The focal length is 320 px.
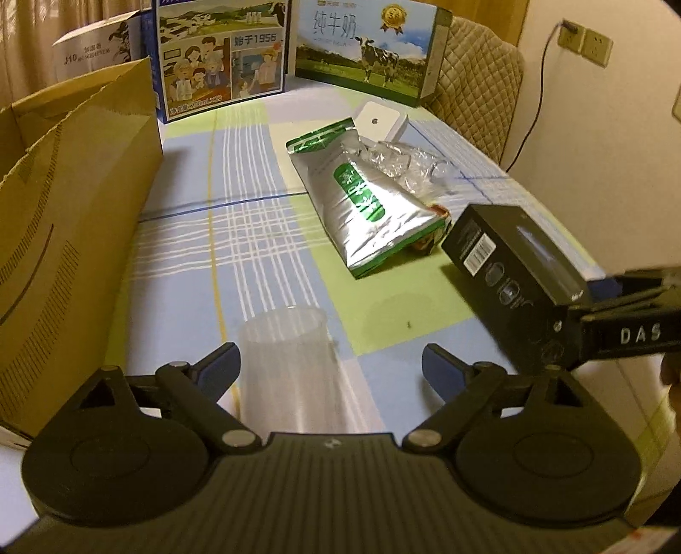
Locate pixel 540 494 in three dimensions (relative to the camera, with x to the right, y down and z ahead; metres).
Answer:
(0.037, 0.040, 0.036)

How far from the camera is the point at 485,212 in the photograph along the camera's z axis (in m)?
0.194

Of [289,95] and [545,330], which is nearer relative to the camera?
[545,330]

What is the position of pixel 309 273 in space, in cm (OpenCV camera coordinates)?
(-1.7, 0.3, 23.2)

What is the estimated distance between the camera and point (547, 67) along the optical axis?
0.598 metres

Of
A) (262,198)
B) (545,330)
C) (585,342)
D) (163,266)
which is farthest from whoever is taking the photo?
(262,198)

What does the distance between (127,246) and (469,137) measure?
2.852 feet

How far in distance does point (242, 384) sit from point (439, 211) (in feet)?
0.698

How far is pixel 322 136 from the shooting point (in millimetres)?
317

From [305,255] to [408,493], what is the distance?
20.9 cm

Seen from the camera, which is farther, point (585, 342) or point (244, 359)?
point (244, 359)

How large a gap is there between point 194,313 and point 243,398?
0.071m

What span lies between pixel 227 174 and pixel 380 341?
0.233m

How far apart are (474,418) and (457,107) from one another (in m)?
0.844

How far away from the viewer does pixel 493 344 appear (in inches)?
7.88

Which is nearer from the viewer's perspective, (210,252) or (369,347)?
(369,347)

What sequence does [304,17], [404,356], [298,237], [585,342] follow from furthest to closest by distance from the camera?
[304,17] → [298,237] → [404,356] → [585,342]

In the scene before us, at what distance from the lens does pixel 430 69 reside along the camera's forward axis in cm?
47.5

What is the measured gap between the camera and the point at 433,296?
22.6 centimetres

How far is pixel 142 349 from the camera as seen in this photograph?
17.4cm

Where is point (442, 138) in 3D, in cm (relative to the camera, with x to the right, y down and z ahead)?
(16.7, -19.7, 43.0)

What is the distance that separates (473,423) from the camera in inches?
2.56

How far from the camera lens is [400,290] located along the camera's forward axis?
228 millimetres
